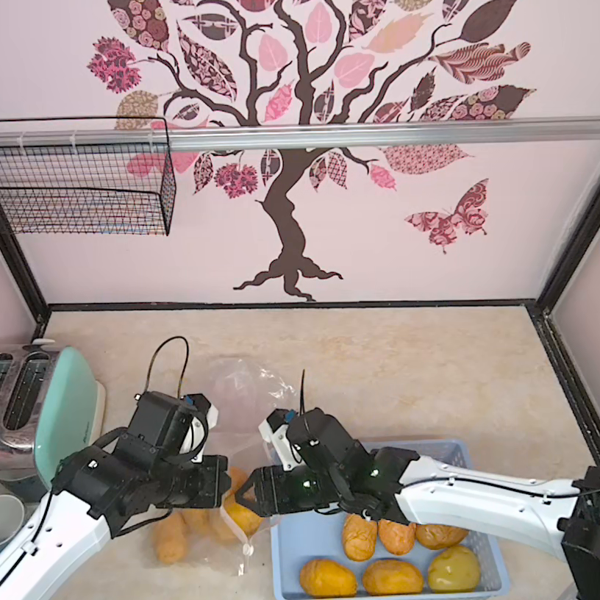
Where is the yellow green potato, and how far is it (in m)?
(456, 565), 0.822 m
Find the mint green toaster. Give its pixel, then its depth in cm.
(16, 405), 85.0 cm
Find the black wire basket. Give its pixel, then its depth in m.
(114, 189), 0.802 m
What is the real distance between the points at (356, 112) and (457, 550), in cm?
75.4
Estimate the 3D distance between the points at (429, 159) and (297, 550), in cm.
75.4
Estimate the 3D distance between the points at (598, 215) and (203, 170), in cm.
78.6
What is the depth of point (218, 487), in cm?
66.4
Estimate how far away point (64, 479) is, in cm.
51.8
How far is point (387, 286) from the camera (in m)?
1.259
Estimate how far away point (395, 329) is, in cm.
120.6
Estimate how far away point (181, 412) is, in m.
0.598
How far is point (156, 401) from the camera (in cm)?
58.3
